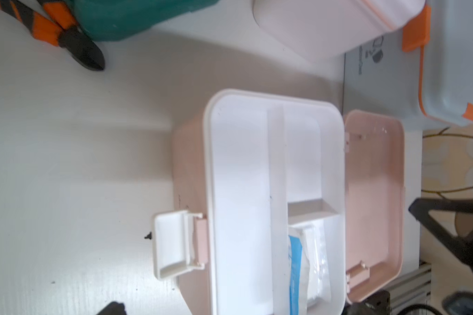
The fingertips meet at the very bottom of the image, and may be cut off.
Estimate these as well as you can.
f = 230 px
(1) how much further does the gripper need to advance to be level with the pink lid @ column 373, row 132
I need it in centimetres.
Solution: around 25.2 cm
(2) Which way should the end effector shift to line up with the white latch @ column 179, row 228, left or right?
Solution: left
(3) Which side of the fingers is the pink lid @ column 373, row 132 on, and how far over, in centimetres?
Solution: 18.9 cm to the right
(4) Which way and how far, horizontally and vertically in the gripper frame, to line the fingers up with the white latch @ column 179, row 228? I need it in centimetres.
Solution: 4.4 cm to the left and 2.2 cm down
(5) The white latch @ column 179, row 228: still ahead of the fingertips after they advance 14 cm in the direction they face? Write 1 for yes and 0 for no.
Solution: 0
